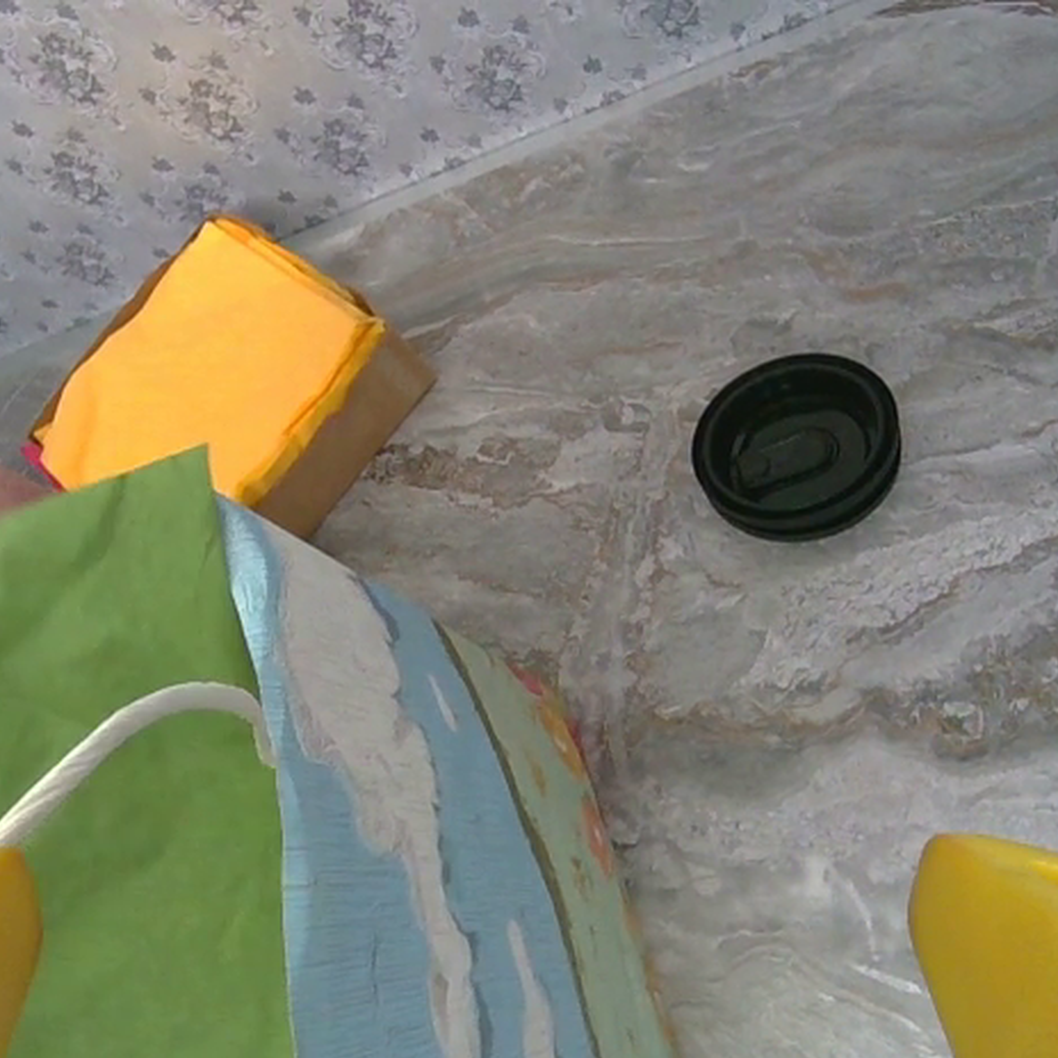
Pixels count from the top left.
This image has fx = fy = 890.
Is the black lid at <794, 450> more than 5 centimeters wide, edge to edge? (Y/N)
Y.
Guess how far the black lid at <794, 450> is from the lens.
417 millimeters.
